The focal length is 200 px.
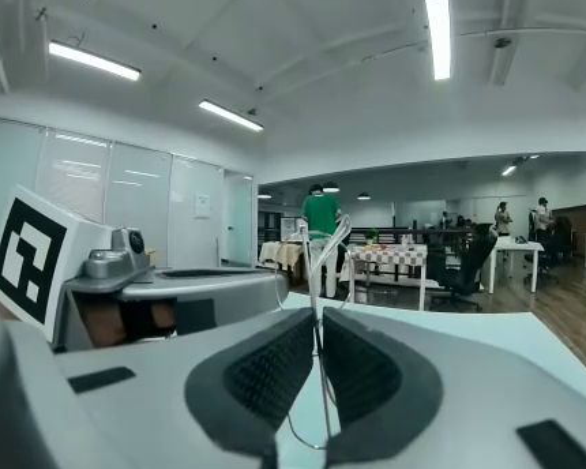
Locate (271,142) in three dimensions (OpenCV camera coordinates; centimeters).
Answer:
(-54.1, -219.0, 464.0)

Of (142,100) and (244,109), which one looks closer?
(142,100)

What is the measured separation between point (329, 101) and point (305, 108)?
1.861 ft

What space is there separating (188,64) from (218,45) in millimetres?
535

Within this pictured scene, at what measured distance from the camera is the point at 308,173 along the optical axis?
4.11 meters

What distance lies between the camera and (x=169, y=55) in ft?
6.90

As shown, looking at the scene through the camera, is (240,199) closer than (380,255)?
No

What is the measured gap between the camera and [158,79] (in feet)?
8.71

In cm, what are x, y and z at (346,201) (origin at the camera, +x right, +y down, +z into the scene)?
(155.7, -96.0, 576.4)

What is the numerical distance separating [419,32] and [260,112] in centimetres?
329.0

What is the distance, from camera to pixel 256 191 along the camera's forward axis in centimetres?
494.9

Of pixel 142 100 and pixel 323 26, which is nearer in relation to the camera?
pixel 323 26

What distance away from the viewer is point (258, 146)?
489.2cm

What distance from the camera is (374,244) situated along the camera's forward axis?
2655 millimetres

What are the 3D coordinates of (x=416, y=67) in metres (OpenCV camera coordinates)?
(1.890, -2.592, 2.243)

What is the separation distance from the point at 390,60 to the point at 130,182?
4486 mm

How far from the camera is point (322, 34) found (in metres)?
2.00

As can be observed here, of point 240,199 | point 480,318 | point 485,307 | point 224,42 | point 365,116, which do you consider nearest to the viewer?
point 480,318

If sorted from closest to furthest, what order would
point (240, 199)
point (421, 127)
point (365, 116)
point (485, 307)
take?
point (485, 307) → point (421, 127) → point (365, 116) → point (240, 199)

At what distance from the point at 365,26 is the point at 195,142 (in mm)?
3516

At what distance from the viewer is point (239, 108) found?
3791 mm

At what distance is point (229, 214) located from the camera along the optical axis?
191.92 inches

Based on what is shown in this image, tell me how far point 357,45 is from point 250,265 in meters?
4.82
